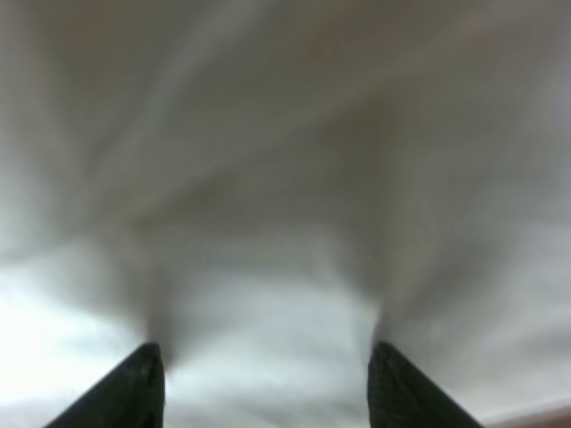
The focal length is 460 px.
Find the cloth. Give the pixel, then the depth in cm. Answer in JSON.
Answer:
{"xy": [241, 173], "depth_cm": 8.4}

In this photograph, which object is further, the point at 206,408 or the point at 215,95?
the point at 206,408

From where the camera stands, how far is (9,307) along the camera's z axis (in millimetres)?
99

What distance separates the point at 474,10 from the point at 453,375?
0.078 meters

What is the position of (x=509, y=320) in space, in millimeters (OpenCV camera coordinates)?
(47, 23, 99)

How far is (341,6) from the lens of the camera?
0.235 ft

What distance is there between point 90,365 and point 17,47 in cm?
7.2

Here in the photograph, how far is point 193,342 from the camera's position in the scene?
103 millimetres

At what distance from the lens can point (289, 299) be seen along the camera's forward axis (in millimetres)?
97

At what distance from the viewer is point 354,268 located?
0.093 metres

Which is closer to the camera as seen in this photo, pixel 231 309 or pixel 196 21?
pixel 196 21

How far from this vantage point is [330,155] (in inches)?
3.26

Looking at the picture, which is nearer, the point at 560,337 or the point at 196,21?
the point at 196,21

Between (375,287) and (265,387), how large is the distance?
38 millimetres

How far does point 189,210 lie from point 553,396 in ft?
0.309

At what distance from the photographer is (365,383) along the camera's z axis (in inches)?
4.25

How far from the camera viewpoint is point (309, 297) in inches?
3.81

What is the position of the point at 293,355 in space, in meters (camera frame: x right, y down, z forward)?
(0.002, 0.032, 0.104)
